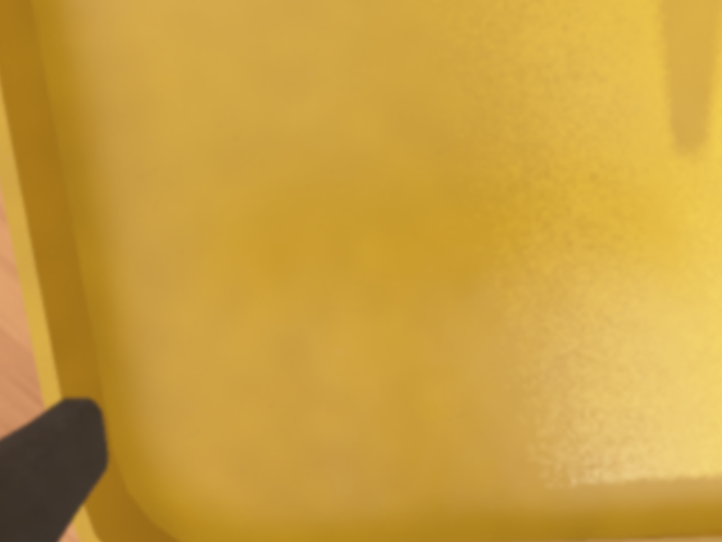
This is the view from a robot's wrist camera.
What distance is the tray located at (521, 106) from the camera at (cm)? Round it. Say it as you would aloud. fourteen centimetres
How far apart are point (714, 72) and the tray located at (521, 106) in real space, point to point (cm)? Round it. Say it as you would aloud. four centimetres
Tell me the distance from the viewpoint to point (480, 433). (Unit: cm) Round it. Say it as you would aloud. sixteen centimetres
